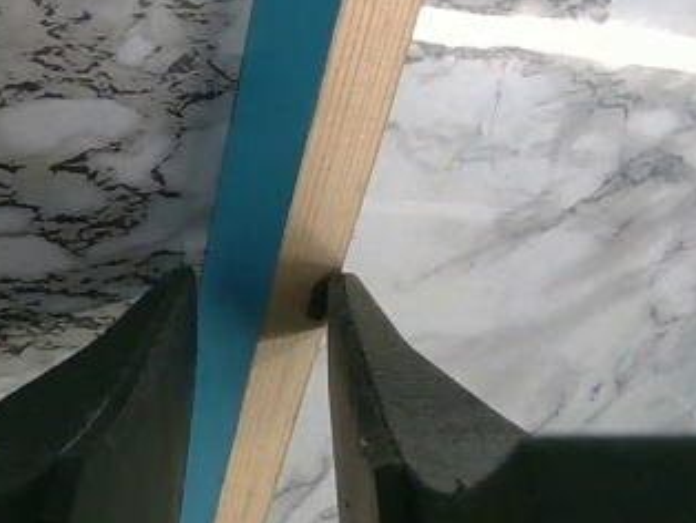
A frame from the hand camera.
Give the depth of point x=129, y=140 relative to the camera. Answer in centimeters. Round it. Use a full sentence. The camera sees point x=129, y=140 at a depth of 13 cm.
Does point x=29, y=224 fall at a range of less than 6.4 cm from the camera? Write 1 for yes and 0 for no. 0
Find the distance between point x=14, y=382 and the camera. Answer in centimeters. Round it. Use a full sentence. The z-distance from the camera to point x=14, y=382 is 15 cm.
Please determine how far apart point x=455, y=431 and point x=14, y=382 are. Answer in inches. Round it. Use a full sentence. Going straight from point x=455, y=431 to point x=14, y=382 covers 4 in.
